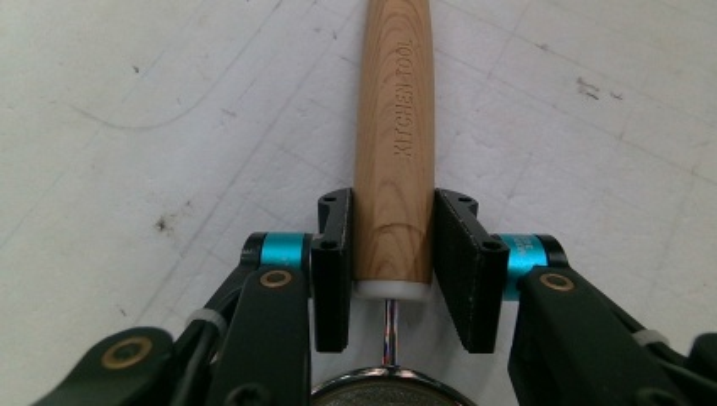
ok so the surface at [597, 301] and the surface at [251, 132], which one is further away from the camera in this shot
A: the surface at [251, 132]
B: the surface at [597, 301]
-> A
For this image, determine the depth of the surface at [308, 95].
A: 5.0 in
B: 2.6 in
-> A
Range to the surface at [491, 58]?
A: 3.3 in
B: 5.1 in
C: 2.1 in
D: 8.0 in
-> B
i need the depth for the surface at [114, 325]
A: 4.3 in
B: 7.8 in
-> A
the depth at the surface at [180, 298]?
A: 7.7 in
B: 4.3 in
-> B
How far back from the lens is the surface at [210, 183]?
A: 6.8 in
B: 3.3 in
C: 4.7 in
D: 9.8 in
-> C
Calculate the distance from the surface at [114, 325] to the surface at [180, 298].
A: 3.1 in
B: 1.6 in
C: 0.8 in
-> C
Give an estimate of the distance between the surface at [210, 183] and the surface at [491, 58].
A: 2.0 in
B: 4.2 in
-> B
